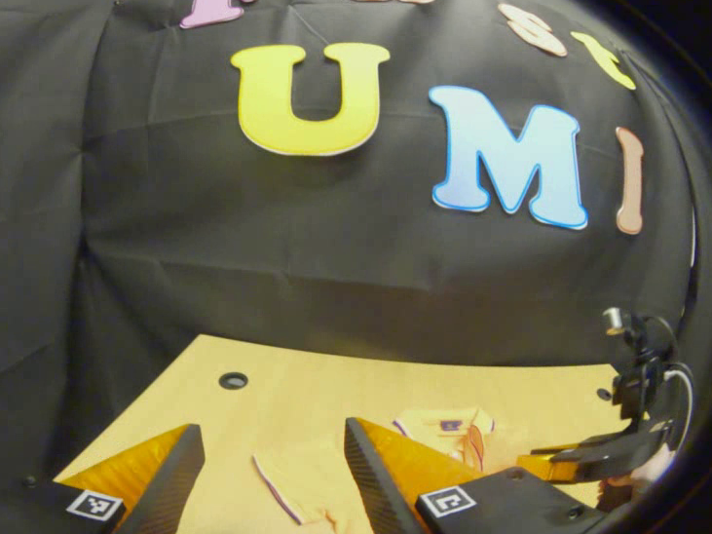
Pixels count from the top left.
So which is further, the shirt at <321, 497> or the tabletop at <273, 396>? The tabletop
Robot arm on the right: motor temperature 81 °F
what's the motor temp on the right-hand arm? It's 81 °F.
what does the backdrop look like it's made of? It looks like black fabric, with visible creases and folds.
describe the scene A light wood-look table stands in front of a black backdrop with big colorful letters on it, including a yellow U and a blue M. A pale yellow-orange garment with dark trim lies on the table. Gripper fingers with square markers show at the bottom, and another robot arm reaches in from the right.
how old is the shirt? Can't tell its age from a photo.
